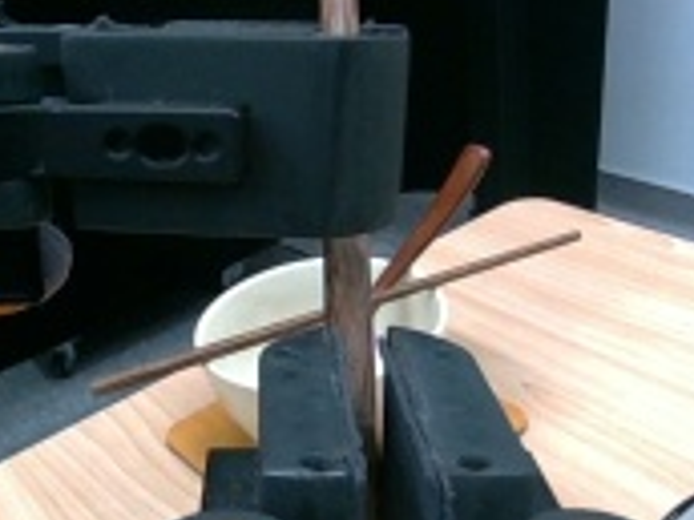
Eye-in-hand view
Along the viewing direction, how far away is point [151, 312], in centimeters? 165.9 cm
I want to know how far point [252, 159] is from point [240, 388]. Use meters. 0.292 m
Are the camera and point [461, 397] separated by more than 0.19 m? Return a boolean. False
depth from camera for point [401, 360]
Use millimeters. 99 mm
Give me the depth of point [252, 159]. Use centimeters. 10.1 cm
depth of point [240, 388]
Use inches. 15.1 in
